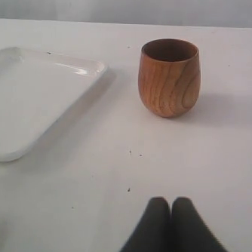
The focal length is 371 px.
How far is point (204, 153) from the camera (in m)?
0.406
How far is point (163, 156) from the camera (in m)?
0.400
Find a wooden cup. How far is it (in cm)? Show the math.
Location: (170, 77)
Edges: (169, 38), (169, 118)
Apparent size = 118 − 38 = 80 px
Physical size ≈ 9.7 cm
Depth = focal length × physical size / apparent size = 371 × 9.7 / 80 = 45.0 cm
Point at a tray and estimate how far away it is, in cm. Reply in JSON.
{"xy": [19, 96], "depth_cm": 49.4}
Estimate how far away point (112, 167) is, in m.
0.384
